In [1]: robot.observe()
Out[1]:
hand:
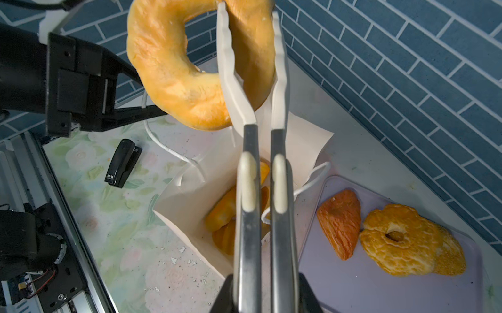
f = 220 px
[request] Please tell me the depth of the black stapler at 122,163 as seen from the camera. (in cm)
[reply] Around 50.9 cm.
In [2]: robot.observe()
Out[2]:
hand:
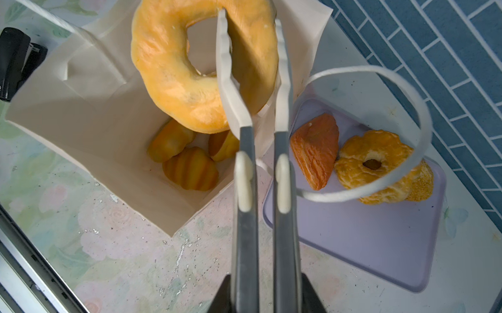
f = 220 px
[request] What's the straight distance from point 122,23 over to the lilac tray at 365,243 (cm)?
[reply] Around 49.1 cm.
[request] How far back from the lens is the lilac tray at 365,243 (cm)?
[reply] Around 42.7 cm.
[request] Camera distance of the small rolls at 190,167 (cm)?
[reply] Around 35.8 cm.
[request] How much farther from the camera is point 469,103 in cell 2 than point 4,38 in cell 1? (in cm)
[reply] 26.0 cm.
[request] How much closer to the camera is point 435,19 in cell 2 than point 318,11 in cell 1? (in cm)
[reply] 20.4 cm.
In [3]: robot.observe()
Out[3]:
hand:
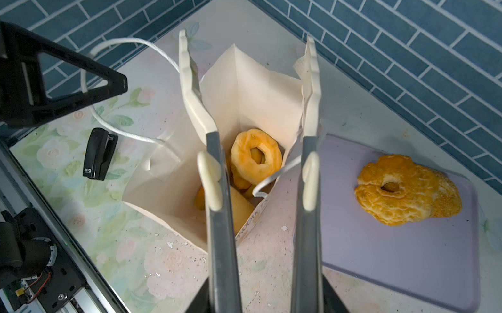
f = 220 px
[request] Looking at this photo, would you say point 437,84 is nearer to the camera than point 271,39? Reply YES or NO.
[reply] YES.
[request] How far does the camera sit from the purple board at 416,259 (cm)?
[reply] Around 42.8 cm.
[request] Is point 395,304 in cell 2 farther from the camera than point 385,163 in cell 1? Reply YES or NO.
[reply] NO.
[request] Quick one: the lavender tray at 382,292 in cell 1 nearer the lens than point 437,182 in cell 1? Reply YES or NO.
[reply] YES.
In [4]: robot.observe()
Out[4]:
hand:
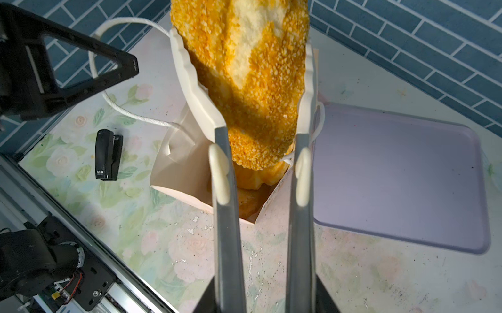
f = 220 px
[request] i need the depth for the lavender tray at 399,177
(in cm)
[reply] Around 47.0 cm.
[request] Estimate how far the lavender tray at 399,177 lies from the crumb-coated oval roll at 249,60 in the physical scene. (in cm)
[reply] Around 48.8 cm.
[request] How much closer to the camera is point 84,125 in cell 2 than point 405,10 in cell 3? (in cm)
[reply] 23.1 cm.
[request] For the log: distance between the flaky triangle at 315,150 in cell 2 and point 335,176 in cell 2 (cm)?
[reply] Around 8.5 cm.
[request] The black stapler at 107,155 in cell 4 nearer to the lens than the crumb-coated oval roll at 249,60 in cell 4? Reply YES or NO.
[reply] NO.
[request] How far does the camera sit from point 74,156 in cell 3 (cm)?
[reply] Around 51.4 cm.
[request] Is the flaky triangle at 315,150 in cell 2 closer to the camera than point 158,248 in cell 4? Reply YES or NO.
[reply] YES.
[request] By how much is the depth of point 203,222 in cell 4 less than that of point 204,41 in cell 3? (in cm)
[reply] 16.7 cm.
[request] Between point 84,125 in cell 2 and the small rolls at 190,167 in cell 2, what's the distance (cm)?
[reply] Around 18.5 cm.
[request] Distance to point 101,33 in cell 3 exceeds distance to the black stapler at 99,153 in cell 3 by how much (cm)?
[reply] Around 9.3 cm.
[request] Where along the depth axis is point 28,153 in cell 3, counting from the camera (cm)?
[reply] Around 51.8 cm.
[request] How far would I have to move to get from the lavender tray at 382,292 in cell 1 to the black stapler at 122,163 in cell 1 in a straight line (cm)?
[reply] Around 62.4 cm.
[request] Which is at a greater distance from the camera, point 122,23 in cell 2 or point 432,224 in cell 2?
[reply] Point 432,224 in cell 2.
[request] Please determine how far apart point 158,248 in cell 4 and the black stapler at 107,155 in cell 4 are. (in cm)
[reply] Around 21.6 cm.
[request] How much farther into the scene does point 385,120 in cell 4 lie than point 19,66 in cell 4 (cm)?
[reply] Around 36.9 cm.
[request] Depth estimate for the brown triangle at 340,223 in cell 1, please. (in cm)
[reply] Around 45.1 cm.
